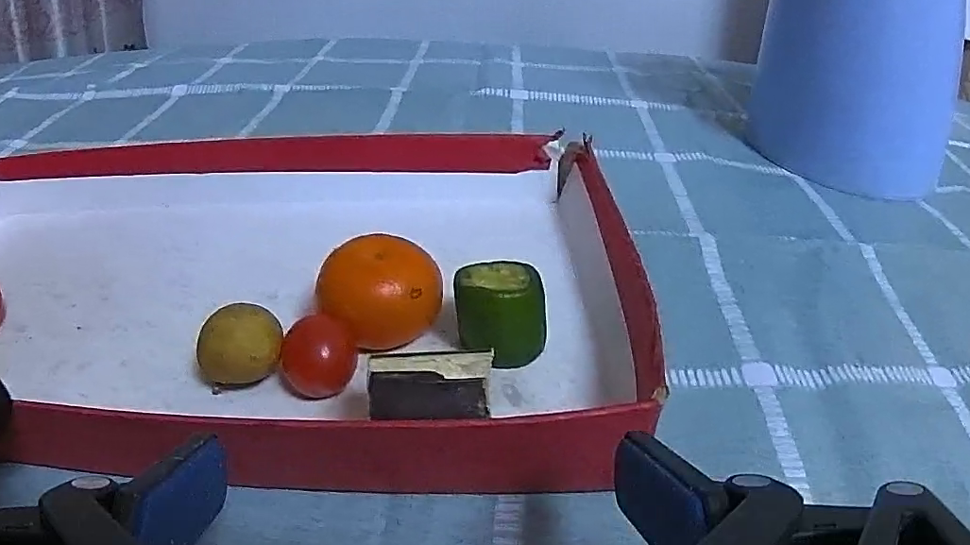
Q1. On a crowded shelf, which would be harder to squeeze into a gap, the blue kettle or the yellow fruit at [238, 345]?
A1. The blue kettle

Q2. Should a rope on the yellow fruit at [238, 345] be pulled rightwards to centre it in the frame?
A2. Yes

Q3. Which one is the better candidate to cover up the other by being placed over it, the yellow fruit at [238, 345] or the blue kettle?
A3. The blue kettle

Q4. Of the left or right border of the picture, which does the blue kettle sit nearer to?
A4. Right

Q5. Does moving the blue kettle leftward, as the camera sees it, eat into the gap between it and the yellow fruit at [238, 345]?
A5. Yes

